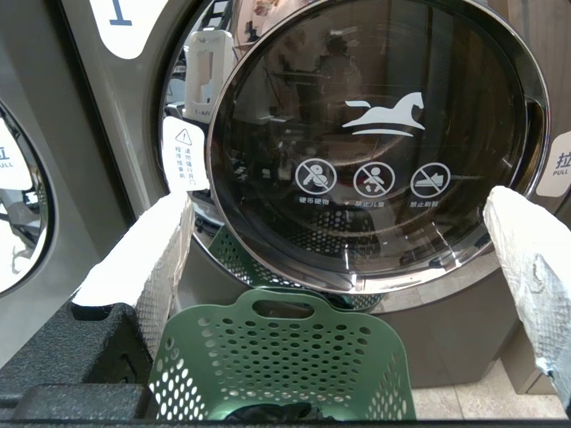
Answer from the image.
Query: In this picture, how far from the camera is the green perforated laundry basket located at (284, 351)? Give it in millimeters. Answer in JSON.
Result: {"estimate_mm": 700}
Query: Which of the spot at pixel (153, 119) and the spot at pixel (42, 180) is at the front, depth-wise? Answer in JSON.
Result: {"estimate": "spot at pixel (153, 119)"}
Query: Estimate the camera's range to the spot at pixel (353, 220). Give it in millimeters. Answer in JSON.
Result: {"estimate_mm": 532}
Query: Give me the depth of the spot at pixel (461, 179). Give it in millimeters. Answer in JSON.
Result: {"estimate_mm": 494}
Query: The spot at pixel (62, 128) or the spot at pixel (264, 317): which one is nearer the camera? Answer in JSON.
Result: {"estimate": "spot at pixel (62, 128)"}
